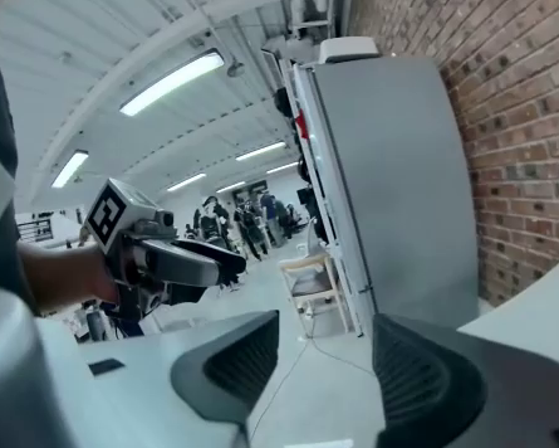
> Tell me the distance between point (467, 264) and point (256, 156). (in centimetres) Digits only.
353.9
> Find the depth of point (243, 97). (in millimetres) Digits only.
2669
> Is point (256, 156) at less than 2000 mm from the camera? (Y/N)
N.
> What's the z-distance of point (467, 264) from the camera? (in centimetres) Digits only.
51.9
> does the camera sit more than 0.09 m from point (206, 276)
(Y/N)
Y.
